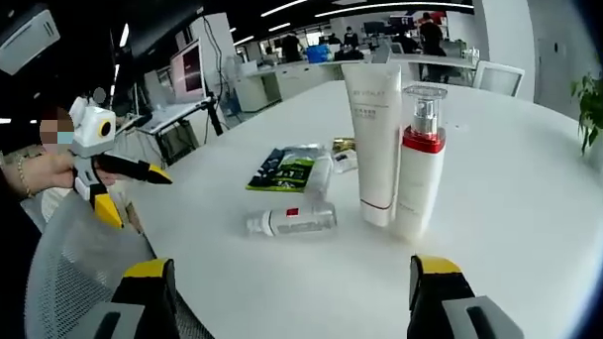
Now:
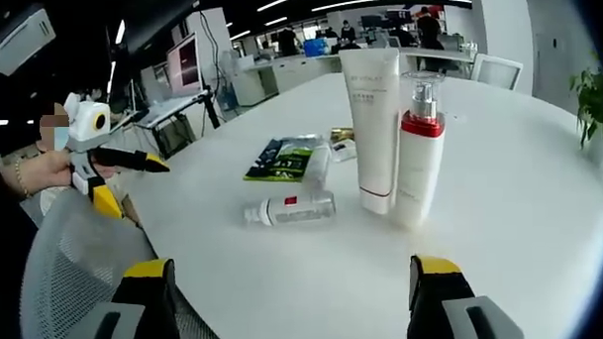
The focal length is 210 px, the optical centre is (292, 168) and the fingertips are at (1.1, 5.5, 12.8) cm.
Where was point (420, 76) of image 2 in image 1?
[422, 92]
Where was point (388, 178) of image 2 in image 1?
[389, 192]
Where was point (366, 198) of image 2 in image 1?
[367, 211]
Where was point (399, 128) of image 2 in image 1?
[400, 143]
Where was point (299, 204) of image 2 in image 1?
[300, 216]
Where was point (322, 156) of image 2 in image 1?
[323, 167]
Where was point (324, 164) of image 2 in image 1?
[325, 175]
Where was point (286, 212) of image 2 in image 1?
[288, 224]
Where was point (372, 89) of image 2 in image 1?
[374, 105]
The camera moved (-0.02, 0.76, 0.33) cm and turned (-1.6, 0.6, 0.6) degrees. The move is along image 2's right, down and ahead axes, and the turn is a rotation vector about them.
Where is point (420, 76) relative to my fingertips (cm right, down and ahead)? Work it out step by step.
Match in image 1: (422, 92)
Lens distortion: too large to triangulate
Depth by eye ≈ 13.6 cm
Right of the camera ≈ 10.5 cm
Down from the camera ≈ -7.5 cm
Offset = (right, down, depth) - fingertips = (10.5, -7.5, 13.6) - (1.1, 5.5, 12.8) = (9.4, -13.0, 0.8) cm
Would the fingertips close on that exact spot? no
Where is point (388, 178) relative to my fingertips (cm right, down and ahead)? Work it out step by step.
Match in image 1: (389, 192)
Lens distortion: small
With the camera's turn undone = (389, 192) rotated by (1.6, -0.6, -0.6) degrees = (386, 185)
Shift in y = 185 - 178 = 7 px, too small to triangulate
Depth by eye ≈ 20.8 cm
Right of the camera ≈ 10.3 cm
Down from the camera ≈ 1.1 cm
Offset = (right, down, depth) - fingertips = (10.3, 1.1, 20.8) - (1.1, 5.5, 12.8) = (9.2, -4.4, 8.0) cm
Would the fingertips close on that exact spot? no
